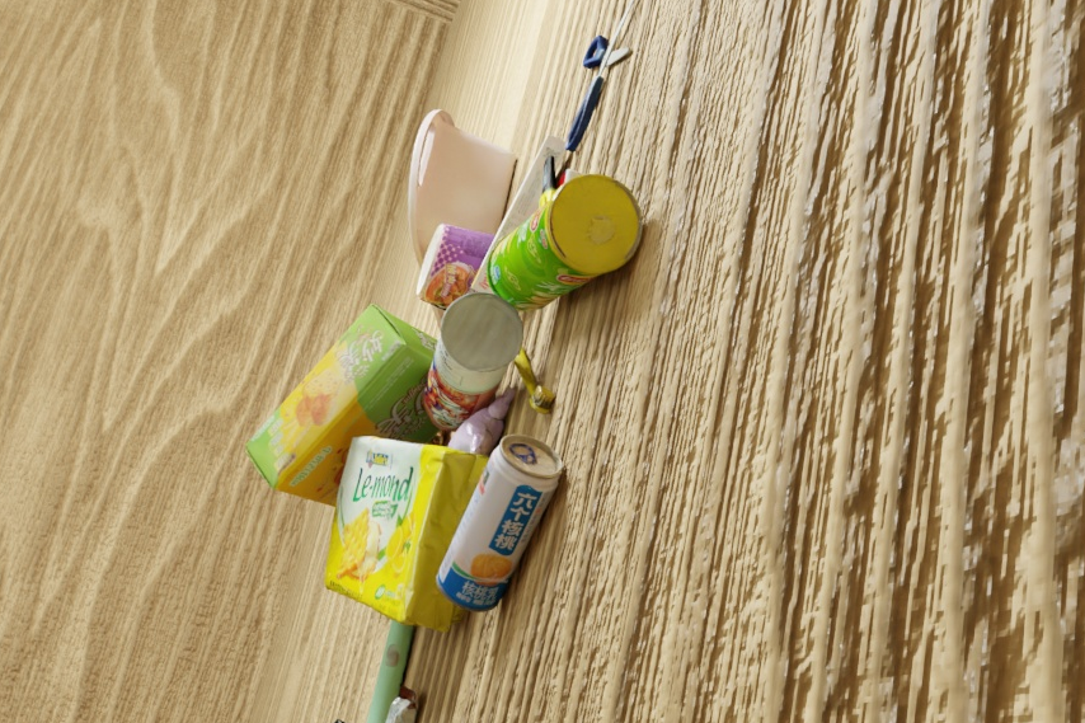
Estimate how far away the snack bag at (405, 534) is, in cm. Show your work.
Edge pixels: (427, 444), (401, 623)
Real span parallel to the image plane ≈ 16.9 cm
Span in the image = √((427 - 401)² + (623 - 444)²) = 181 px
Focal length ≈ 1170 px
Distance = focal length · real span / span in the image = 1170 · 16.9 / 181 = 109.2 cm
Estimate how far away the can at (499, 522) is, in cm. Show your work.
Edge pixels: (539, 440), (459, 606)
Real span parallel to the image plane ≈ 13.7 cm
Span in the image = √((539 - 459)² + (606 - 440)²) = 184 px
Distance = focal length · real span / span in the image = 1170 · 13.7 / 184 = 87.1 cm
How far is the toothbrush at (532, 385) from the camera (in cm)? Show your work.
Edge pixels: (514, 358), (551, 412)
Real span parallel to the image plane ≈ 5.7 cm
Span in the image = √((551 - 514)² + (412 - 358)²) = 65 px
Distance = focal length · real span / span in the image = 1170 · 5.7 / 65 = 102.6 cm
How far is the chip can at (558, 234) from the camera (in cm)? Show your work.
Edge pixels: (476, 283), (637, 203)
Real span parallel to the image plane ≈ 14.3 cm
Span in the image = √((637 - 476)² + (283 - 203)²) = 180 px
Distance = focal length · real span / span in the image = 1170 · 14.3 / 180 = 93.0 cm
